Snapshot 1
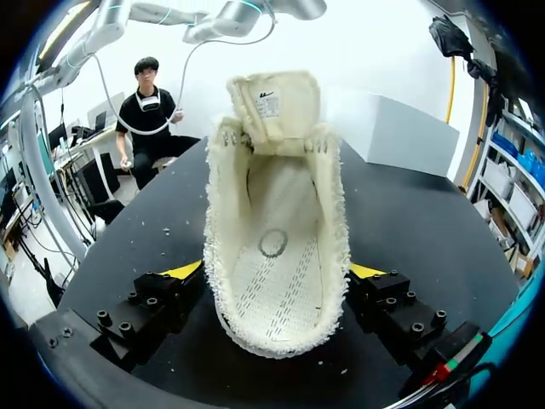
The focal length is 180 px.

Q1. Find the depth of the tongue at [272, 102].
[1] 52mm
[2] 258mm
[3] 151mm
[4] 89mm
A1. 3

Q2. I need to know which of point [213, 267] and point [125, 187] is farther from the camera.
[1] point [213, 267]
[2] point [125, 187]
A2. 2

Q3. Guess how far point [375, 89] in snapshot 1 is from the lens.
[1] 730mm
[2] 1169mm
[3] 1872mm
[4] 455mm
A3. 2

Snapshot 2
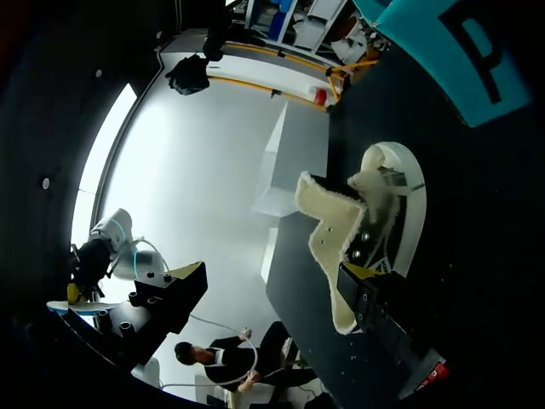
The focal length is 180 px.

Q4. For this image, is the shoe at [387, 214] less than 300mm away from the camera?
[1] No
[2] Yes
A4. 2

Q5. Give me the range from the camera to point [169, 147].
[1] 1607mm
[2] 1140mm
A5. 1

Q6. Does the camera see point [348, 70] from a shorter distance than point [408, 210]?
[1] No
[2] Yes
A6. 1

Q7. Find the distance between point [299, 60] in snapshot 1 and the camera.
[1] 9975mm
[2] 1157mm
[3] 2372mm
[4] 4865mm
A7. 2

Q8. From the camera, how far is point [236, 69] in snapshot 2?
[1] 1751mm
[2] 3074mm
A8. 1

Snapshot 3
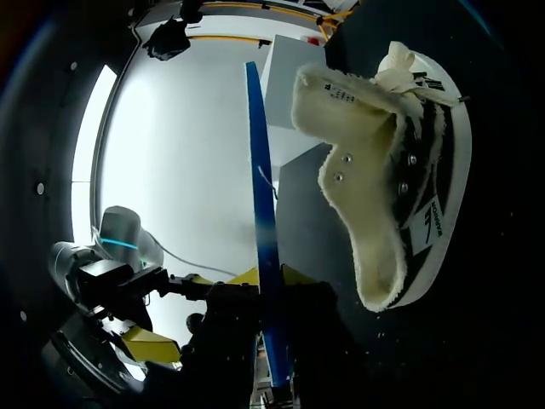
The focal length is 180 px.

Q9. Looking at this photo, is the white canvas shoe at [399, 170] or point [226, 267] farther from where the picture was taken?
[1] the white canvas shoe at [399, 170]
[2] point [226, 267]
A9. 2

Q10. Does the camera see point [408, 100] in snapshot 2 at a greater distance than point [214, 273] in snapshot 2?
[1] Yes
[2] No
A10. 2

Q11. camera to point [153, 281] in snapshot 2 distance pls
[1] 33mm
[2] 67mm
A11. 2

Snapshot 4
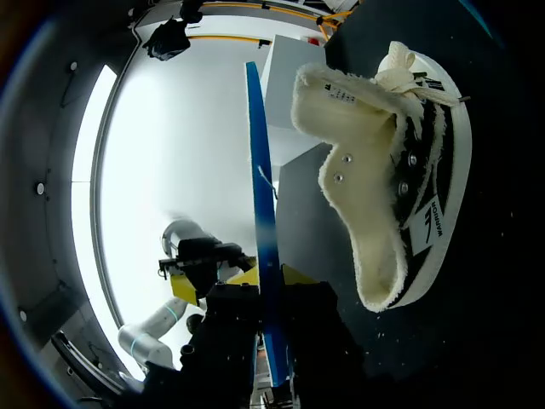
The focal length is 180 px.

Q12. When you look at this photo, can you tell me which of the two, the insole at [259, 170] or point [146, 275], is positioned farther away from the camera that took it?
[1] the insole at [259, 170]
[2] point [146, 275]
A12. 2

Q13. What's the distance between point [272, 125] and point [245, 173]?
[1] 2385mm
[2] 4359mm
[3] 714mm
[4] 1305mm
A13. 4

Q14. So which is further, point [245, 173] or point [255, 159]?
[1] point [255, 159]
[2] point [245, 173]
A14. 2

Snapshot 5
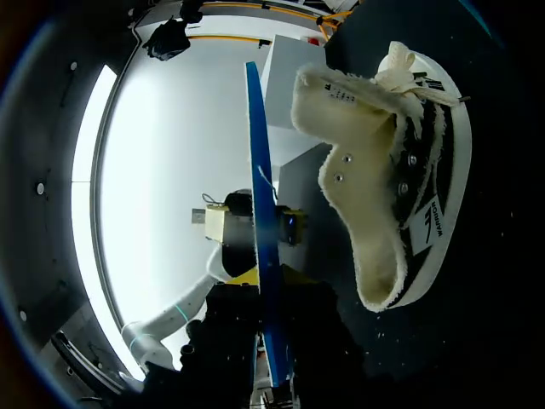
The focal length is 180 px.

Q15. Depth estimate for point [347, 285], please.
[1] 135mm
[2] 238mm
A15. 2

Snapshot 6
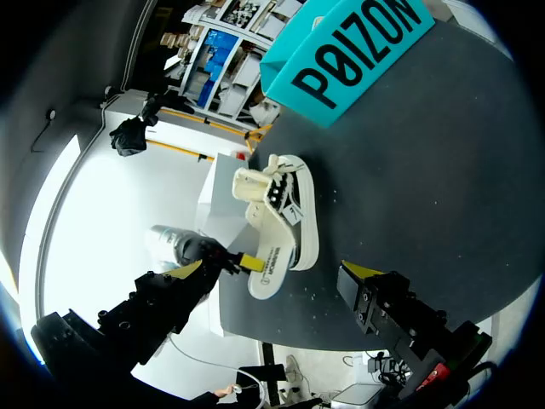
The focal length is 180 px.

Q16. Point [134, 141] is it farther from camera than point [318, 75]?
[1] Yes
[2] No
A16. 1

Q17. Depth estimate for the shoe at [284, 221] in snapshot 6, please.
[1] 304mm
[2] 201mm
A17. 1

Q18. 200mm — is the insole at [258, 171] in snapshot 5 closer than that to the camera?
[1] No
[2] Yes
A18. 2

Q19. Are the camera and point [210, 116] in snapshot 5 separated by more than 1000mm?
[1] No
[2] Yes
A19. 2

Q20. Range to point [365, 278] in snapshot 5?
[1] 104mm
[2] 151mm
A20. 2

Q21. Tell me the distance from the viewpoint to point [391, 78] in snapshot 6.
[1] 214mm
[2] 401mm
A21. 1

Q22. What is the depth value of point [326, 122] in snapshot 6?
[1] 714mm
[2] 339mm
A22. 2

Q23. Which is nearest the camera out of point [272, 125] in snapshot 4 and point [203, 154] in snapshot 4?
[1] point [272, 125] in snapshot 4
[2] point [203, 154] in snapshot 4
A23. 1

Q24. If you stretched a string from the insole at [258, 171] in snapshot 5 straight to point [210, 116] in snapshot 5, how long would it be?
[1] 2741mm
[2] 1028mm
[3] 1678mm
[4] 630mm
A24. 3

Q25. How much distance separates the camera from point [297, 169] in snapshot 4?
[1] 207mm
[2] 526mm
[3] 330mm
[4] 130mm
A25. 2

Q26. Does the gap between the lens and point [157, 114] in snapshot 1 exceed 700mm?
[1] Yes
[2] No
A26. 1

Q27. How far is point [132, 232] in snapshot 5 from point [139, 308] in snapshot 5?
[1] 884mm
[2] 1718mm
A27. 1

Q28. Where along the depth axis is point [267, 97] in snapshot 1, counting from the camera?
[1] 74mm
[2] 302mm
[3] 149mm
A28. 3

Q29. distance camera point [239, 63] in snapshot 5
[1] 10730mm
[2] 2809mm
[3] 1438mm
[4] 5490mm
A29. 3

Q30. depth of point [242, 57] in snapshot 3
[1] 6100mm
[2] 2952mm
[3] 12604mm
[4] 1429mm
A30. 4

